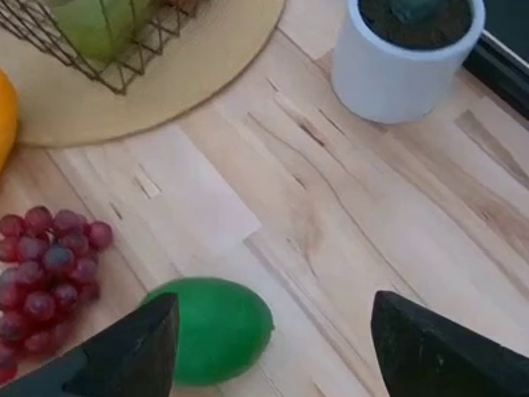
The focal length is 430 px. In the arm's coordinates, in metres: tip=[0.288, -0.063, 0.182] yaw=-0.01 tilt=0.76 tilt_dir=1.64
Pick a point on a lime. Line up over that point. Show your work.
Lime: pixel (206, 329)
Where the gripper would land: (271, 377)
Error right in the image: about -0.036 m
Error up in the image: about 0.021 m
Image right, in the arm's axes = (cos(yaw), sin(yaw)) = (cos(-0.01), sin(-0.01)) = (1.000, -0.010)
Image up, in the arm's axes = (-sin(yaw), cos(yaw)) = (0.010, 1.000)
Move = error right * image right + error up * image up = -0.036 * (1.000, -0.010) + 0.021 * (0.010, 1.000) = (-0.036, 0.021) m
Target = tip + move = (0.288, -0.063) + (-0.036, 0.021) = (0.252, -0.042) m
Length of the move = sqrt((-0.036)^2 + 0.021^2) = 0.042 m
Lined up to begin with (within 0.02 m)? 0.042 >= 0.02, so no
